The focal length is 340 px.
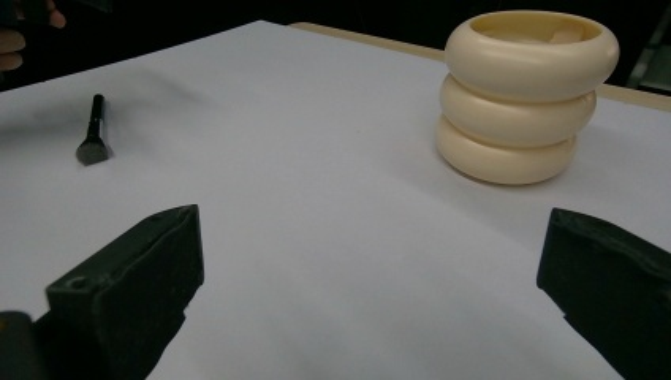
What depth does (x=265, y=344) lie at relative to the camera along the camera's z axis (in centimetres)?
17.4

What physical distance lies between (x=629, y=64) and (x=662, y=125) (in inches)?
55.37

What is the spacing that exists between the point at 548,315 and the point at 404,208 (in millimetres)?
104

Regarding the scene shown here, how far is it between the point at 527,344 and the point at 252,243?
0.17 metres

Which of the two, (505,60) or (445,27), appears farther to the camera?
(445,27)

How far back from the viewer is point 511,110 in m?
0.21

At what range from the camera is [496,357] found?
161mm

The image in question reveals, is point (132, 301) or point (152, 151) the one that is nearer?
point (132, 301)

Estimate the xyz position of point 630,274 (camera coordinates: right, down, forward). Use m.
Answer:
(0.056, 0.016, 0.064)

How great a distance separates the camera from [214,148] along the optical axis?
12.54 inches

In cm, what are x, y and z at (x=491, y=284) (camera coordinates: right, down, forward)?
(8.8, 5.2, 19.1)

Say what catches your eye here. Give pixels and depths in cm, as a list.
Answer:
- brush [94,132]: 32.5 cm
- holder [526,95]: 20.6 cm

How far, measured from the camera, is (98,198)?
0.896 ft

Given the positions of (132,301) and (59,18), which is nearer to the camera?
(132,301)

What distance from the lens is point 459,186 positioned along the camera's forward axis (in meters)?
0.26

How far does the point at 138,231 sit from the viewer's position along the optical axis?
0.241ft

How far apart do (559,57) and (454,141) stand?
0.267 ft

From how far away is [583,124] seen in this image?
0.22 metres
